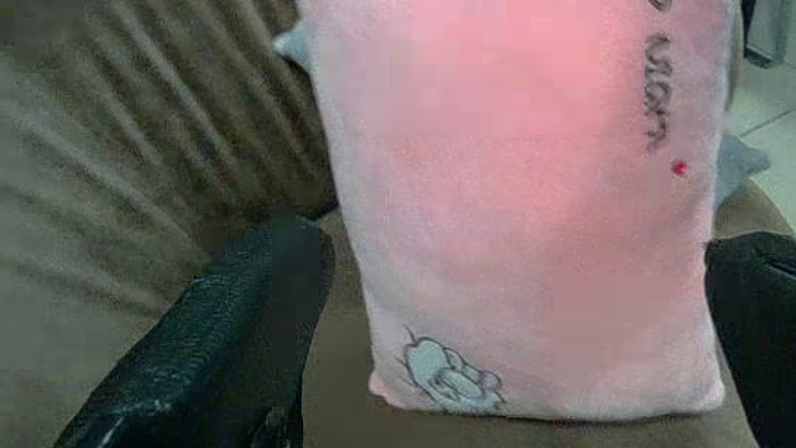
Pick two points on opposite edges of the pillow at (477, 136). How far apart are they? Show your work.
Actual size ≈ 23.4 cm
Opposite edges: (328, 136), (719, 136)
Size in pixels = 719 − 328 = 391 px
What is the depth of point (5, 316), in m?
0.413
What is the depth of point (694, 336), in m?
0.406
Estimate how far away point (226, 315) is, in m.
0.067
